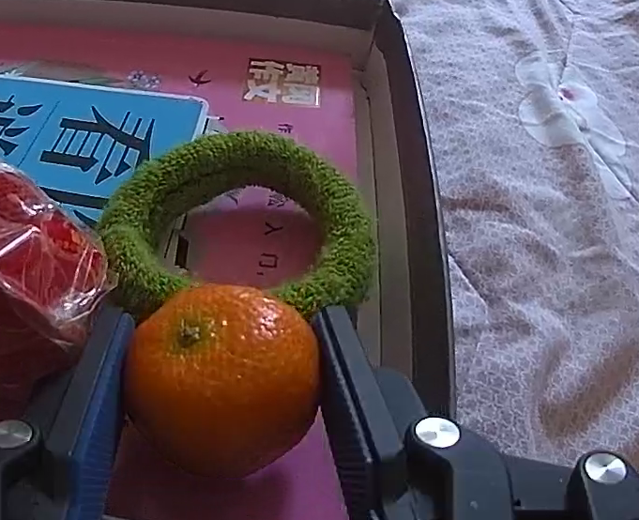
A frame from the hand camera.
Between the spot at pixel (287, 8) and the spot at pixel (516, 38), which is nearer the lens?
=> spot at pixel (287, 8)
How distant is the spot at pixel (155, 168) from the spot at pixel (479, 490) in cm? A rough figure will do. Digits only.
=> 13
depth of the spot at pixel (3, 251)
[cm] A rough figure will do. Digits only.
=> 10
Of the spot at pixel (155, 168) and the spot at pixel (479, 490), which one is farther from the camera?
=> spot at pixel (155, 168)
